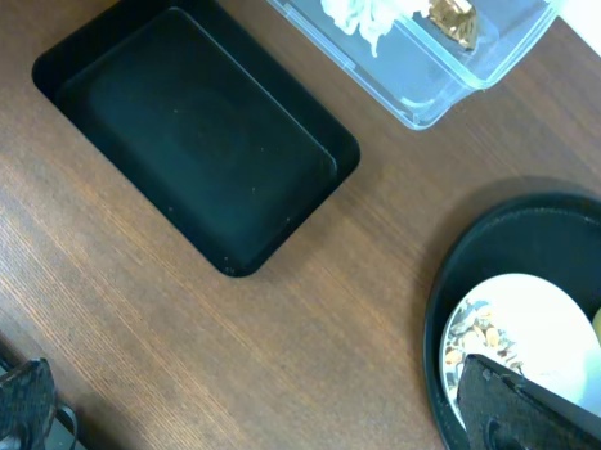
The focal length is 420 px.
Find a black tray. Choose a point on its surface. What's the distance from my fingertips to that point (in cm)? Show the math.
Where the fingertips would meet: pixel (256, 379), depth ≈ 9.5 cm
Black tray: pixel (229, 147), depth ≈ 42.1 cm
Forward = object depth - fingertip depth = 42.1 - 9.5 = 32.6 cm
Right of the fingertips ≈ -3.1 cm
Down from the fingertips ≈ -11.9 cm
Total distance = √(forward² + right² + down²) = √(32.6² + (-3.1)² + (-11.9)²) = 34.8 cm
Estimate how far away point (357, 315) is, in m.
0.413
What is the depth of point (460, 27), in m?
0.491
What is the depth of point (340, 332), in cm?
40.6
